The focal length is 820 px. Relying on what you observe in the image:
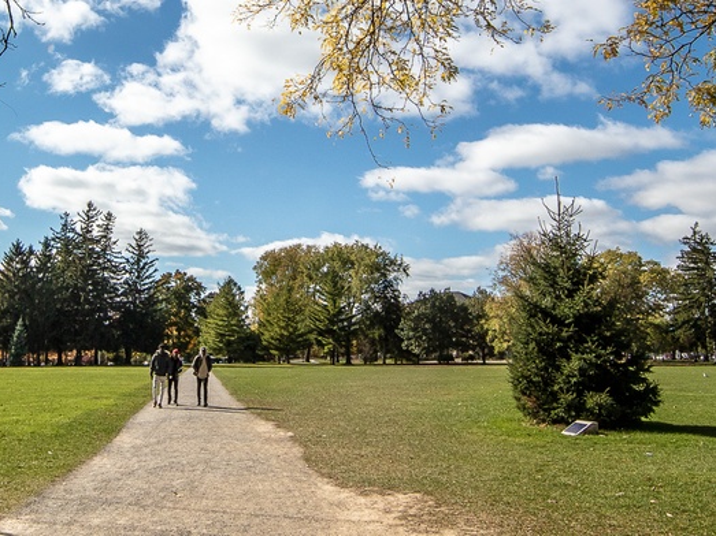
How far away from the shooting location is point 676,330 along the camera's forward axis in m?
73.3

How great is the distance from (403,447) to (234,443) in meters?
2.39

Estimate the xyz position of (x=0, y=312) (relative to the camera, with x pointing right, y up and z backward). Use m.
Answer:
(-31.41, -3.95, -67.60)

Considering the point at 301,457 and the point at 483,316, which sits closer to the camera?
the point at 301,457

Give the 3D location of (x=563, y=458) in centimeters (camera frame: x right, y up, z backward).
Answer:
(240, -238, -1104)

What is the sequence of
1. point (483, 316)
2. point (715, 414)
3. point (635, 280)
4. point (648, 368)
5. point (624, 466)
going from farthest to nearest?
point (483, 316), point (635, 280), point (715, 414), point (648, 368), point (624, 466)

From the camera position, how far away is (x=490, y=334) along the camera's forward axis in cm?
6280

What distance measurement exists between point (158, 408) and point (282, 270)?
5121 cm

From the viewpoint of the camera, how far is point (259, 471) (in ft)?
31.0

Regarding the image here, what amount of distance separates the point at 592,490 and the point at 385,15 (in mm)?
5166

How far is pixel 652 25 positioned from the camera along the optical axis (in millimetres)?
6456

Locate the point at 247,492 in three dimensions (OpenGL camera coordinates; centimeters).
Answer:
(-112, -220, -798)

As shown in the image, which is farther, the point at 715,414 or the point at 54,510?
the point at 715,414

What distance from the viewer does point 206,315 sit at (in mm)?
73812

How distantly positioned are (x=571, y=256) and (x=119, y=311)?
61.8 meters

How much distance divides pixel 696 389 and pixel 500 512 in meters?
23.7

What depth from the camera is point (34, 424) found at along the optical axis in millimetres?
13958

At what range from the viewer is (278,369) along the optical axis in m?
51.2

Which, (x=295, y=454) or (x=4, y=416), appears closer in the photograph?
(x=295, y=454)

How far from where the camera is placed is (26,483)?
7.92 meters

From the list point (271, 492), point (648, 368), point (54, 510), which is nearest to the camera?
point (54, 510)

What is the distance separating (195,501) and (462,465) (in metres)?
3.91

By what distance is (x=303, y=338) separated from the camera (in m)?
65.6
